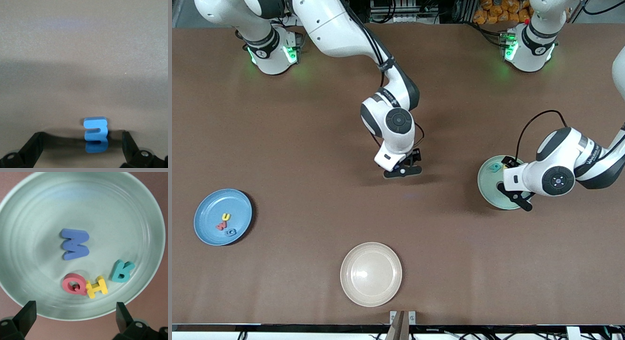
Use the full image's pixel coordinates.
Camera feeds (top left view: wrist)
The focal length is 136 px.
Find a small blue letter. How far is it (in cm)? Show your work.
Position in the image: (96, 130)
Edges: (95, 117), (97, 152)
Size in pixels = sqrt((97 - 95)^2 + (152 - 117)^2) = 35 px
Real size ≈ 3.8 cm
Depth = focal length * real size / size in pixels = 136 * 3.8 / 35 = 14.8 cm
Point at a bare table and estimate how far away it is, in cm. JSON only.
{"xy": [90, 52], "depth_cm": 13.6}
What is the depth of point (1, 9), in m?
0.13
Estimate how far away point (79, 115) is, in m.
0.14
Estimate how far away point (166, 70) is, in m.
0.14
